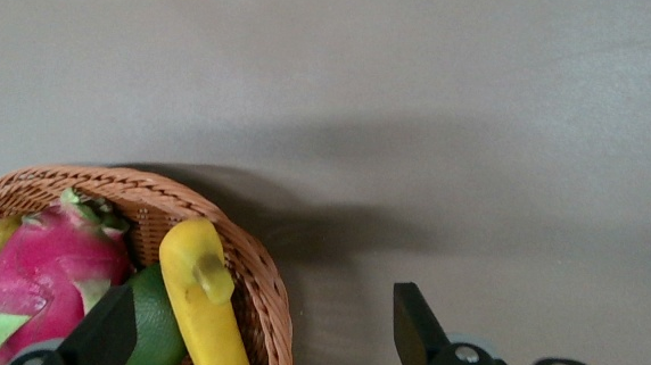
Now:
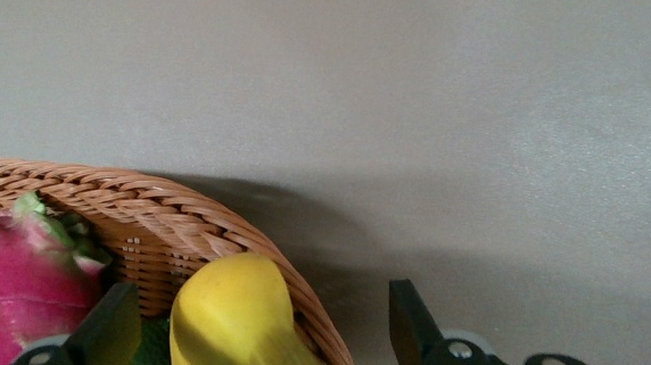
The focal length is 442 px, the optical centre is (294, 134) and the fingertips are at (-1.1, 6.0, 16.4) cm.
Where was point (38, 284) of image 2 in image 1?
[80, 248]
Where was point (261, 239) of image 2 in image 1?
[210, 207]
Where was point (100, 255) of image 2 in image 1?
[120, 224]
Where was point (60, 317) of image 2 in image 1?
[96, 266]
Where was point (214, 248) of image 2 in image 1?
[188, 214]
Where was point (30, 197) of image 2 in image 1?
[69, 192]
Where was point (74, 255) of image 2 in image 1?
[102, 227]
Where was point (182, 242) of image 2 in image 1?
[173, 211]
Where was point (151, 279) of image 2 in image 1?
[158, 235]
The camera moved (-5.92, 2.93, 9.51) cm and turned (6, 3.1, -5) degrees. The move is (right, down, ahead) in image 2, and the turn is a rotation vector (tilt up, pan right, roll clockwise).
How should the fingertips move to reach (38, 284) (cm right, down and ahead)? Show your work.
In image 1: (80, 248)
Lens distortion: small
With the camera's turn undone = (80, 248) rotated by (-6, -3.1, 5) degrees = (30, 281)
Parallax in x = 30 − 38 = -8 px, too small to triangulate
Estimated depth ≈ 20.7 cm
Right of the camera = (x − centre x) × depth / focal length = (38 − 294) × 20.7 / 442 = -12.0 cm
Down from the camera = (y − centre y) × depth / focal length = (284 − 134) × 20.7 / 442 = 7.0 cm
Offset = (right, down, depth) − fingertips = (-12.0, 7.0, 20.7) − (-1.1, 6.0, 16.4) = (-10.9, 1.0, 4.3) cm
If I closed now, would that point be between the fingertips? no
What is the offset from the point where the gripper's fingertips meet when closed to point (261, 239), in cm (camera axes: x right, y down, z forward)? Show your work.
In image 1: (210, 207)
Lens distortion: small
With the camera's turn undone = (210, 207) rotated by (-6, -3.1, 5) degrees = (174, 248)
Parallax in x = 174 − 261 = -87 px
Pixels from centre = 174 − 294 = -120 px
Depth = (focal length × move right − pixels from centre × move ahead) / parallax = (442 × (-5.92) − (-120) × 9.51) / (-87) = (-2616.64 − (-1141.2)) / (-87) = -1475.44 / (-87) = 17.0 cm
Right of the camera = (x − centre x) × depth / focal length = (261 − 294) × 17.0 / 442 = -1.3 cm
Down from the camera = (y − centre y) × depth / focal length = (239 − 134) × 17.0 / 442 = 4.0 cm
Offset = (right, down, depth) − fingertips = (-1.3, 4.0, 17.0) − (-1.1, 6.0, 16.4) = (-0.2, -2.0, 0.6) cm
If I closed now, would that point be between the fingertips? no
